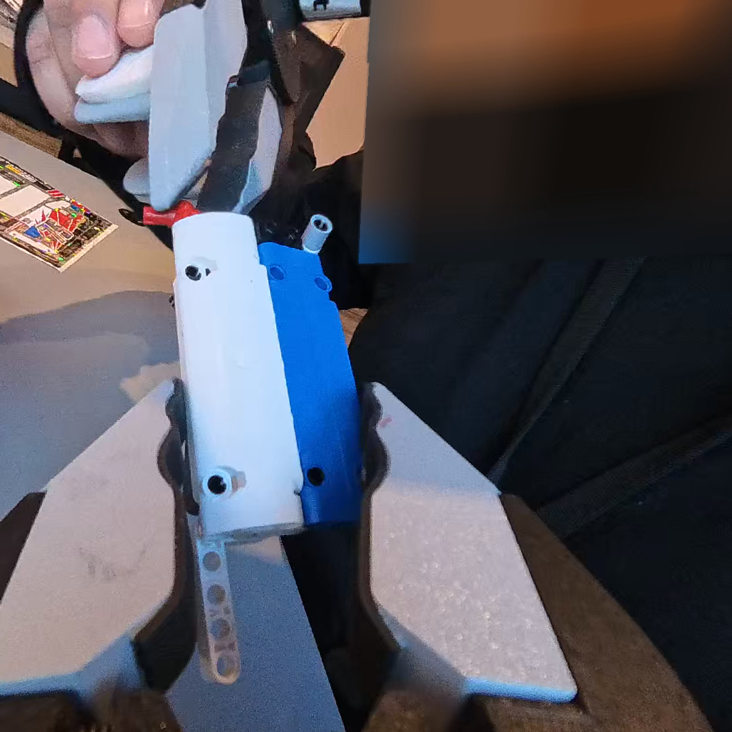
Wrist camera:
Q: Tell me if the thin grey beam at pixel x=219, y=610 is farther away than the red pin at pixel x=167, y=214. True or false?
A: false
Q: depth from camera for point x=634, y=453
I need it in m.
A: 0.250
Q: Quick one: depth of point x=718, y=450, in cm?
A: 23.2
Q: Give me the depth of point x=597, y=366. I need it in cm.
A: 26.9
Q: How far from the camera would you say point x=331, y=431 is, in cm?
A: 13.4
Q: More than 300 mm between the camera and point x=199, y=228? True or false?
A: false
